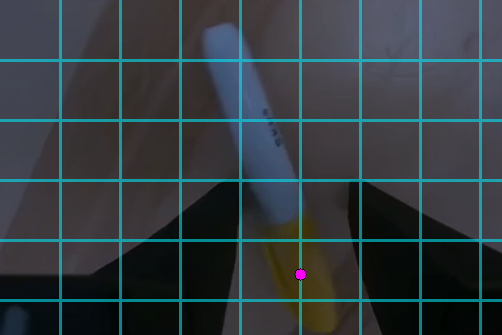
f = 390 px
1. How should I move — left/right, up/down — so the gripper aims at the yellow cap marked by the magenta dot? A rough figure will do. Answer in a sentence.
Shift it 1 millimetre to the right and 15 millimetres down.
